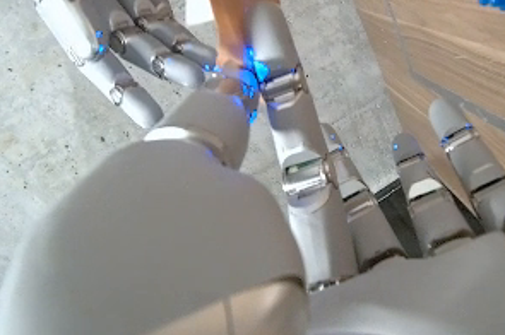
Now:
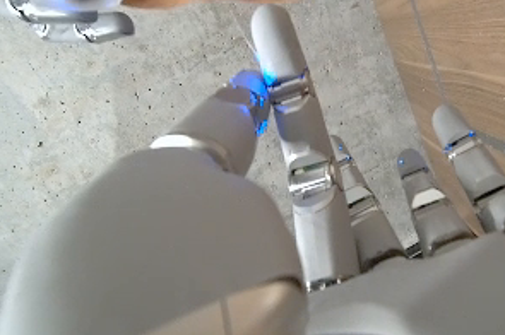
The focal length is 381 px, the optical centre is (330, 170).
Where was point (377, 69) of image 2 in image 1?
[340, 18]
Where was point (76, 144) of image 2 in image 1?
[32, 112]
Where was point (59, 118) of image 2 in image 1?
[9, 86]
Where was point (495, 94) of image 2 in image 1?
[450, 52]
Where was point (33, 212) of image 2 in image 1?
out of view
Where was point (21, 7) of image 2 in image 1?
moved
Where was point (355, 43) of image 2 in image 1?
out of view
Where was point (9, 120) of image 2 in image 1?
out of view
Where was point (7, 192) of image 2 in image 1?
out of view
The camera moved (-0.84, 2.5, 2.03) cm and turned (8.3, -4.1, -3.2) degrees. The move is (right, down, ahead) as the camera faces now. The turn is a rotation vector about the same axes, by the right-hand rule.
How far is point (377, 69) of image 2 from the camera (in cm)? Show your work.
Match in image 1: (340, 18)
Lens distortion: small, but non-square pixels can throw off triangulation
Estimated depth ≈ 79.2 cm
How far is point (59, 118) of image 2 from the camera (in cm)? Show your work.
Match in image 1: (9, 86)
Lens distortion: small, but non-square pixels can throw off triangulation
Estimated depth ≈ 75.0 cm
